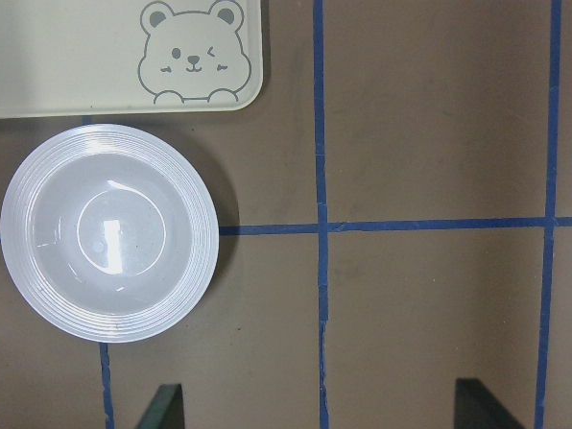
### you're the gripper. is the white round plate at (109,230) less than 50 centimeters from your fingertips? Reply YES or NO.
YES

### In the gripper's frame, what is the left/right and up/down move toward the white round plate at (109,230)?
19.8 centimeters to the left / 2.8 centimeters up

